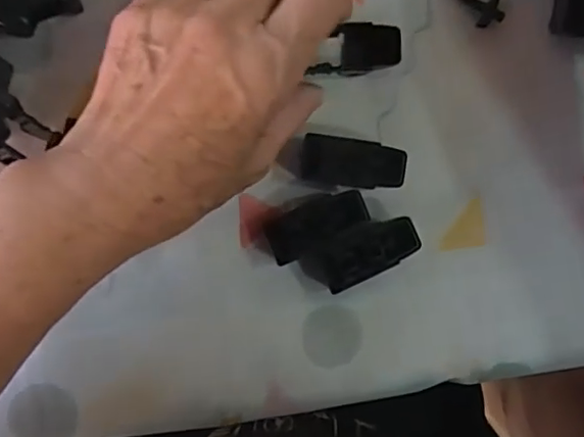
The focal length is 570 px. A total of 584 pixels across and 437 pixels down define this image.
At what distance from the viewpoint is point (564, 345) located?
31.2 centimetres

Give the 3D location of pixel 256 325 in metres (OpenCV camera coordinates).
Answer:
(-0.018, 0.054, 0.292)

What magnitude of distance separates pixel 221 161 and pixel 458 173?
5.48 inches

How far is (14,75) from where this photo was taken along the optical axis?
0.271m

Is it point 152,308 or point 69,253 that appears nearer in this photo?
point 69,253

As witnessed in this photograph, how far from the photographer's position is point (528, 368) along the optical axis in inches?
12.32

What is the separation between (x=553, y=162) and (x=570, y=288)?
0.068m

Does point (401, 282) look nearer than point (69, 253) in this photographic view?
No

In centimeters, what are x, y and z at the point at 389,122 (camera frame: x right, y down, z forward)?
(5.0, -5.0, 29.7)

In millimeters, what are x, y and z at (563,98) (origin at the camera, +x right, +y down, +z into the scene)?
(144, -64, 306)

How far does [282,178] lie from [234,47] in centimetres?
9.3

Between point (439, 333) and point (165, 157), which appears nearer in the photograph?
point (165, 157)

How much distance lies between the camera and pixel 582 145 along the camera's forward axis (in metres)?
0.309

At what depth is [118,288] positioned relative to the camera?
0.283 meters

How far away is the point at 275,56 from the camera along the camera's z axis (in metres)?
0.209

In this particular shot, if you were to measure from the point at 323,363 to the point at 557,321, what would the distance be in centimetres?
13.0

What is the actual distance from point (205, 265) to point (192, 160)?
0.088 metres

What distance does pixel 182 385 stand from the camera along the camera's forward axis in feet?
0.954

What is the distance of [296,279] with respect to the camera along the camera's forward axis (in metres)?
0.292

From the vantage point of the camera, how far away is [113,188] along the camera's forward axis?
0.207m

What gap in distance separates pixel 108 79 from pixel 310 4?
8.4 cm
